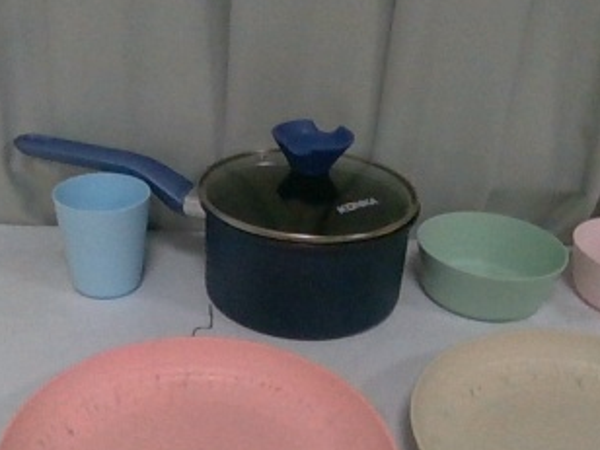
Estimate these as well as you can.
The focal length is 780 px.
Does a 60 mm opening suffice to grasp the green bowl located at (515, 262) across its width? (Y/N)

N

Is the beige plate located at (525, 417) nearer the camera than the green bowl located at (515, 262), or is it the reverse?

beige plate

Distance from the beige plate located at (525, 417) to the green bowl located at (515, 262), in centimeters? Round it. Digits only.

21

